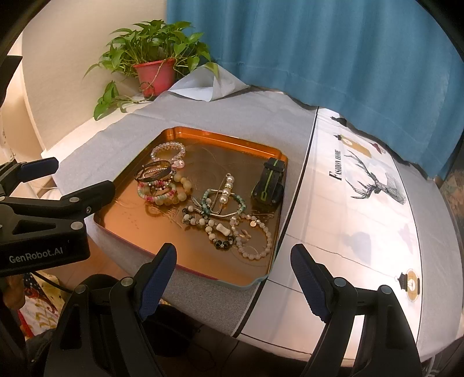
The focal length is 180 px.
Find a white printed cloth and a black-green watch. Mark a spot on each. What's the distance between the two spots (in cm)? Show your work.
White printed cloth: pixel (362, 217), depth: about 24.6 cm
Black-green watch: pixel (268, 183), depth: about 20.7 cm
Gap in the image plane: about 18.9 cm
Depth gap = 24.6 - 20.7 = 3.9 cm
Straight-line distance = sqrt(gap in the image plane^2 + depth gap^2) = sqrt(18.9^2 + 3.9^2) = 19.3 cm
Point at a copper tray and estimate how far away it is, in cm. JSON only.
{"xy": [122, 215], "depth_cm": 21.6}
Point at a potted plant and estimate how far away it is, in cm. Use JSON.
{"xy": [155, 72], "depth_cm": 42.2}
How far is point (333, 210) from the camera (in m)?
0.25
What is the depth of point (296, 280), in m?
0.18
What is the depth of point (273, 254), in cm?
19.1
